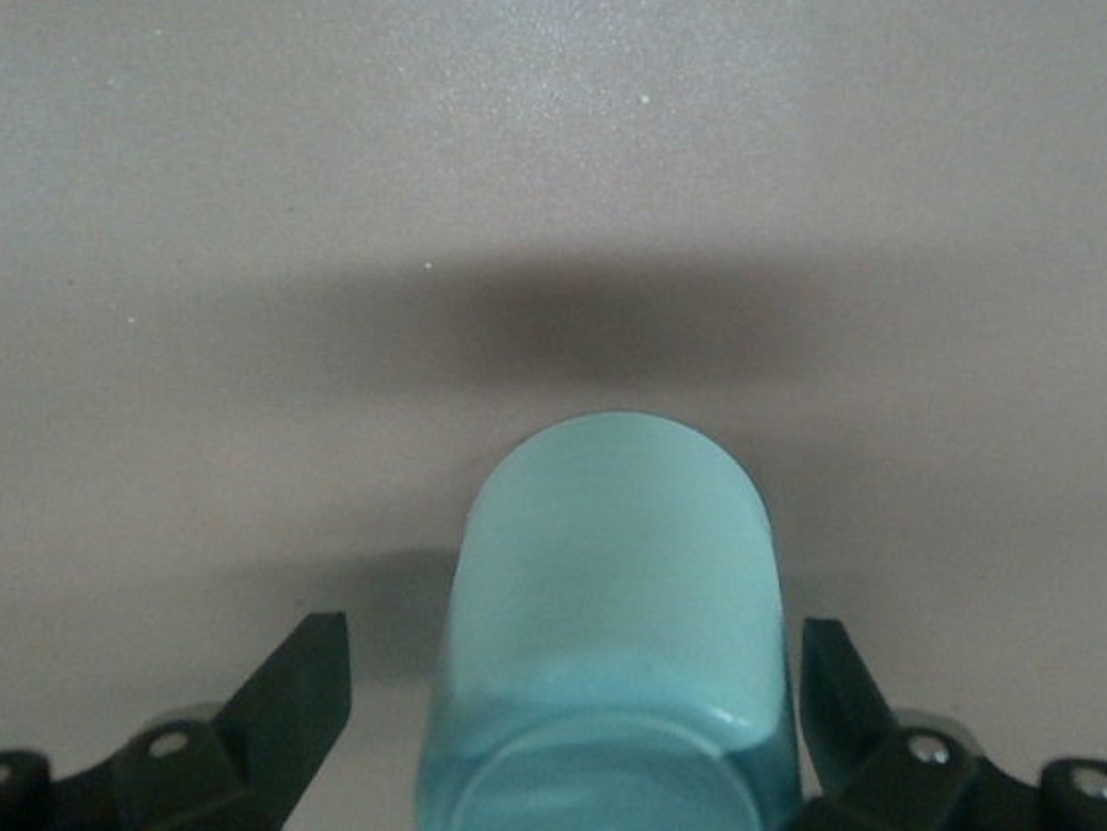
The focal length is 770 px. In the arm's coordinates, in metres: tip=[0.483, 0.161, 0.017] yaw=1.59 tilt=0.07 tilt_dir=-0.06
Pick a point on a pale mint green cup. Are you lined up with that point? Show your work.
Pale mint green cup: pixel (613, 692)
Where the gripper would land: (588, 585)
Offset right in the picture ~ 0.009 m
Offset up in the picture ~ 0.028 m, ignoring height (the point only appears below the landing spot because of the viewpoint)
Picture right, in the arm's axes = (cos(yaw), sin(yaw)) = (cos(1.59), sin(1.59)) = (-0.019, 1.000)
Picture up, in the arm's axes = (-sin(yaw), cos(yaw)) = (-1.000, -0.019)
Move = offset right * picture right + offset up * picture up = 0.009 * (-0.019, 1.000) + 0.028 * (-1.000, -0.019) = (-0.028, 0.008) m
Target = tip + move = (0.483, 0.161) + (-0.028, 0.008) = (0.455, 0.169) m
Distance to move = sqrt((-0.028)**2 + 0.008**2) = 0.029 m
Lined up (within 0.02 m)? 0.029 >= 0.02, so no
